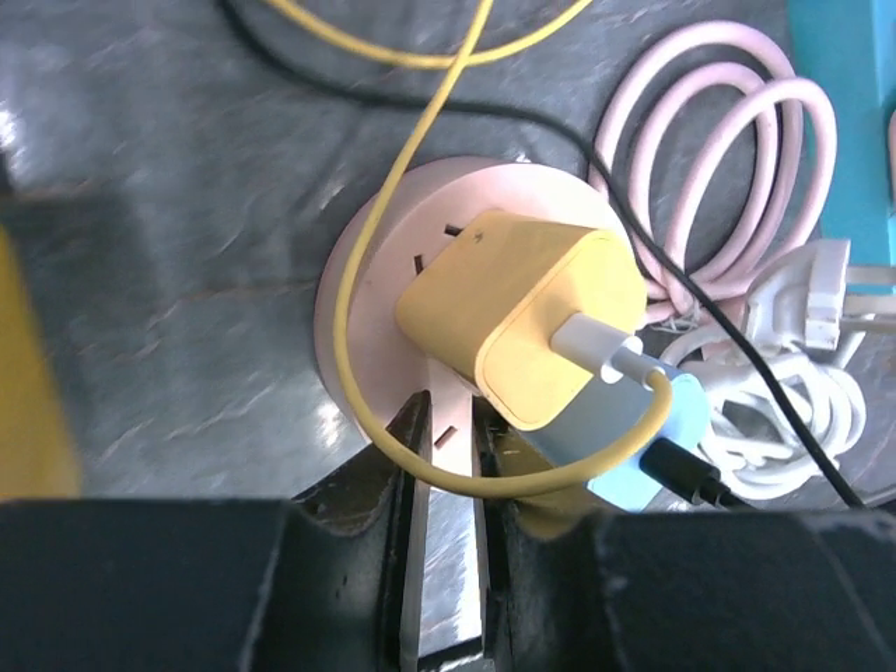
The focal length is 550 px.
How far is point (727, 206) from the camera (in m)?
0.230
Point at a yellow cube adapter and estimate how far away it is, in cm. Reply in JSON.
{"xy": [483, 308], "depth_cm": 11.0}
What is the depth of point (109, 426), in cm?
14.3
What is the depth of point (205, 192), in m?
0.136
